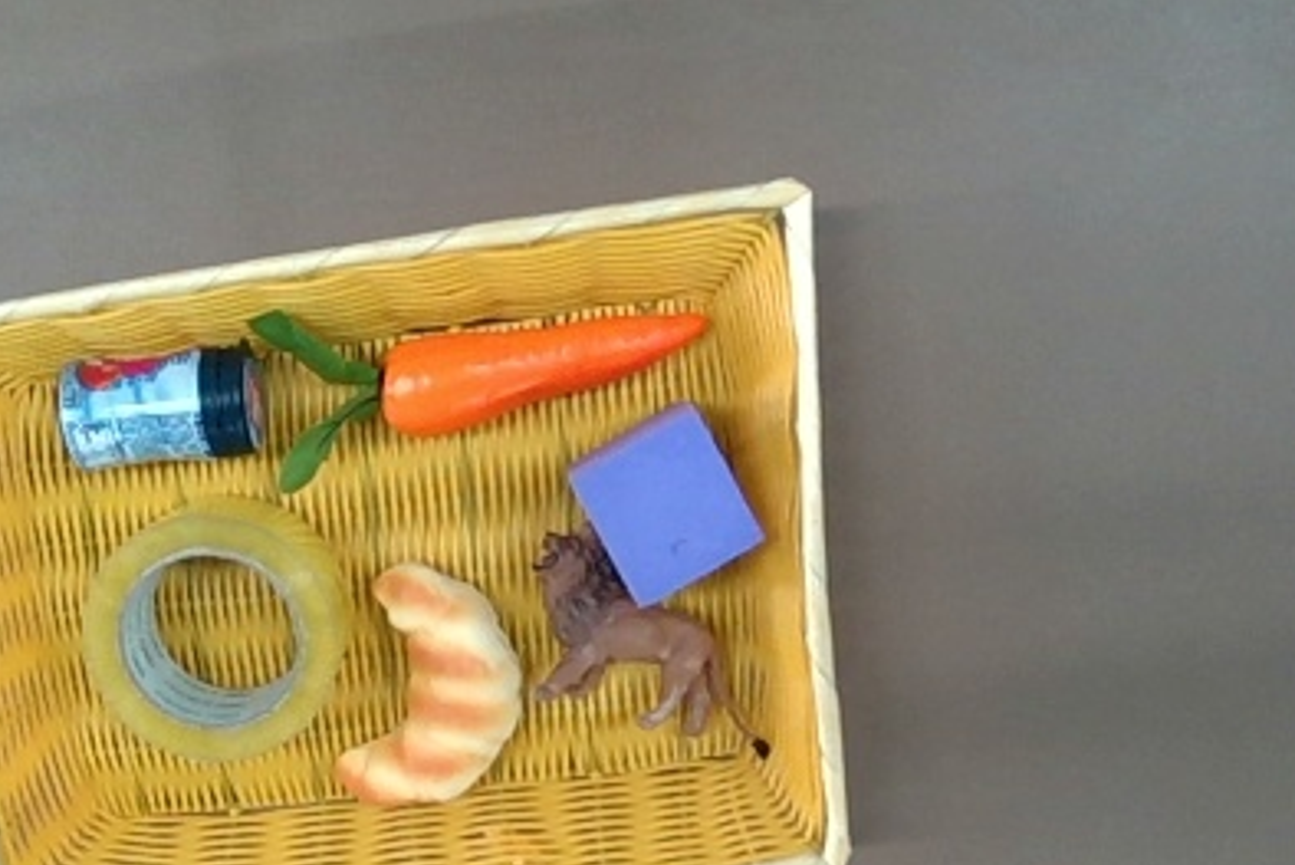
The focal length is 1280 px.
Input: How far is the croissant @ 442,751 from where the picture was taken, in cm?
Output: ~57.7 cm
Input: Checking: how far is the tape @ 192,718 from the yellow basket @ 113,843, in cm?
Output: ~9.7 cm
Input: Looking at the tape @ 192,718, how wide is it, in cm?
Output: ~11.6 cm
